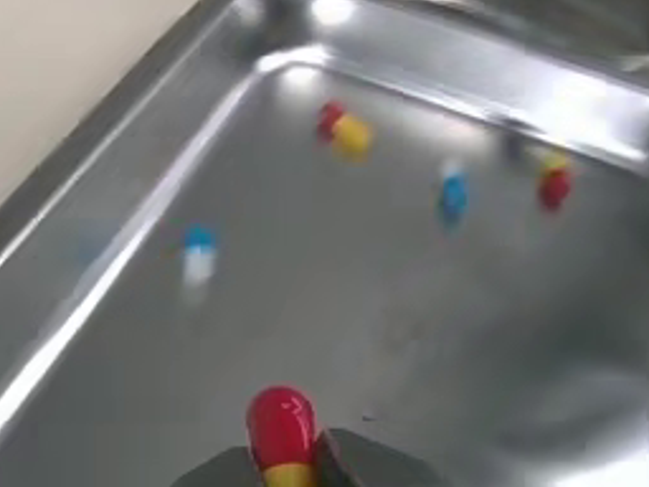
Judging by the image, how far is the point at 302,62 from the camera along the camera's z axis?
38.8cm

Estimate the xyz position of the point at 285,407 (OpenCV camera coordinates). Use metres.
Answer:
(-0.004, 0.017, 0.102)

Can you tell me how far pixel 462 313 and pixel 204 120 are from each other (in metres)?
0.11

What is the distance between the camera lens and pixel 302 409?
0.10 metres

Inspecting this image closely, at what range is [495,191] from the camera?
351 millimetres

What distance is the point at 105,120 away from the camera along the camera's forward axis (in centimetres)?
29.1

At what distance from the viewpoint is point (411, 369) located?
0.894ft

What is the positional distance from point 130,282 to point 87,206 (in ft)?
0.08

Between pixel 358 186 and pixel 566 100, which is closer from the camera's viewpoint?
pixel 358 186

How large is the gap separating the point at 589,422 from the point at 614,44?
22.6 cm

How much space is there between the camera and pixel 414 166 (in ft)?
1.16

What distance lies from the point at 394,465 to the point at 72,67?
0.29 meters

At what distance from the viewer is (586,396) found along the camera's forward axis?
11.03 inches

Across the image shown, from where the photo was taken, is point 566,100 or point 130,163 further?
point 566,100

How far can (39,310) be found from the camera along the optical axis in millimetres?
246

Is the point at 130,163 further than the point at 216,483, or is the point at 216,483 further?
the point at 130,163

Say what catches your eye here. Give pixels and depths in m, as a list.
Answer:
- red-yellow capsule (280, 435): 0.097 m

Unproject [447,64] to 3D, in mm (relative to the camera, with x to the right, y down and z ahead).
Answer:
(45, -65, 393)
